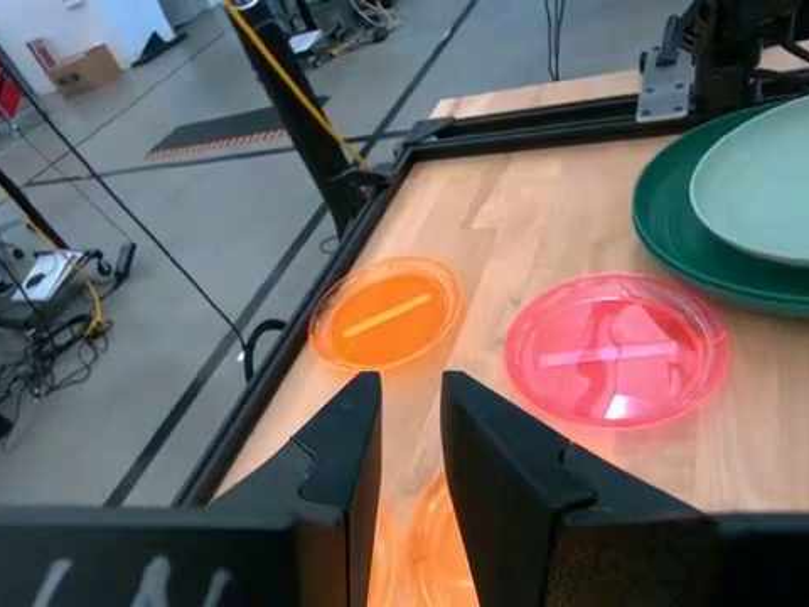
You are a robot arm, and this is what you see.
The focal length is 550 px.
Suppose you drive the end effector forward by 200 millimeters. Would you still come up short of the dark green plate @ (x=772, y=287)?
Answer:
Yes.
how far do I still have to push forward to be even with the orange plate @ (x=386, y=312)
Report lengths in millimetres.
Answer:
427
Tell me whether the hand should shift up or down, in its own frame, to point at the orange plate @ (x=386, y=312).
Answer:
down
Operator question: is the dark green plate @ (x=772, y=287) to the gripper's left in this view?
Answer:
No.
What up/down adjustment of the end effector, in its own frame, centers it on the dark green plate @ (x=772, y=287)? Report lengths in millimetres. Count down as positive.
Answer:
67
